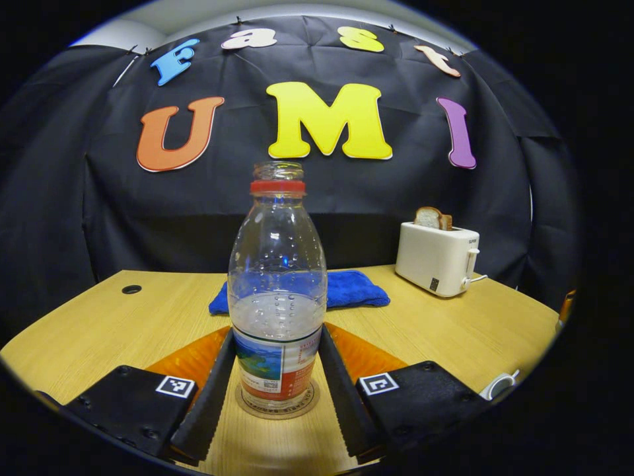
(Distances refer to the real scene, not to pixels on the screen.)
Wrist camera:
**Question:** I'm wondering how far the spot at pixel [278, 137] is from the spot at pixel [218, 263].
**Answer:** 15.8 inches.

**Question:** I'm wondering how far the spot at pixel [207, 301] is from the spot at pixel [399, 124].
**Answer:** 29.0 inches.

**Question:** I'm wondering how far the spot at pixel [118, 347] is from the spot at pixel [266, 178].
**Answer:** 12.6 inches.

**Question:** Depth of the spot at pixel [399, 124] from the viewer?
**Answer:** 20.9 inches.

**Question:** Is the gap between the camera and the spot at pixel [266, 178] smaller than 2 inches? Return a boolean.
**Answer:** False

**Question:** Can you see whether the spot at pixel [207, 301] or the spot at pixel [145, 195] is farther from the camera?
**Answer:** The spot at pixel [145, 195].

